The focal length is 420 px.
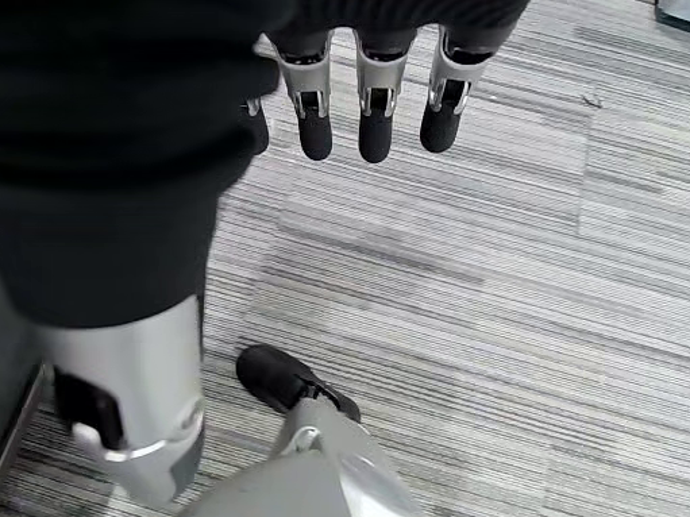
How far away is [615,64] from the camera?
28.92 inches

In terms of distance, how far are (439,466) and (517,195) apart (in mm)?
408

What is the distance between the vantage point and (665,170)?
0.680m

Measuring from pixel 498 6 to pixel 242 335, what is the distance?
56.4 cm

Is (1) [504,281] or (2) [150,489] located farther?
(1) [504,281]

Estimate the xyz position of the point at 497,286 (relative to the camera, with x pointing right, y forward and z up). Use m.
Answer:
(0.220, 0.619, -0.041)

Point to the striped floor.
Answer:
(584,315)

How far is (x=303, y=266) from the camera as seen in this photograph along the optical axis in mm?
621

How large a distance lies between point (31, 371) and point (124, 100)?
385 mm

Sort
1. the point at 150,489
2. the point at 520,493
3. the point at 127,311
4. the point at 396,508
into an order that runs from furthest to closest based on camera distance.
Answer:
the point at 520,493
the point at 396,508
the point at 150,489
the point at 127,311

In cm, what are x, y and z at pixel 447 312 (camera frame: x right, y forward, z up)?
(14.5, 60.7, -7.7)

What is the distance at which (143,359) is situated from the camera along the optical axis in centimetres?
7.5

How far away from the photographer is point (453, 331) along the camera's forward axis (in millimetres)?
600

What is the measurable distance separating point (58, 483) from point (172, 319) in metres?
0.626

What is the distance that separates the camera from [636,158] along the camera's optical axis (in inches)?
26.94

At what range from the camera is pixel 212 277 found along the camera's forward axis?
0.615 metres

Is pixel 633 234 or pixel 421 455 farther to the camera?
pixel 633 234

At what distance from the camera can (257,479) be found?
0.649 feet
